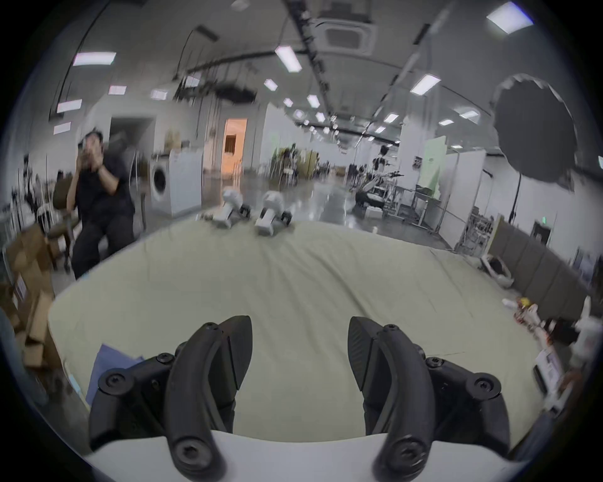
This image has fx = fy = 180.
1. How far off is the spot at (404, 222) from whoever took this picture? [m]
3.201
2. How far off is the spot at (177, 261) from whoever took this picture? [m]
0.584
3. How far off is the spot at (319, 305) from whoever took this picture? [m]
0.441
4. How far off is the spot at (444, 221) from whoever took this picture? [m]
2.772
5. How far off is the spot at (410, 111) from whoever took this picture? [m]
4.027
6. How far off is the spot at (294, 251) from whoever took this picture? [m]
0.723
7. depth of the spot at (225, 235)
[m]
0.839
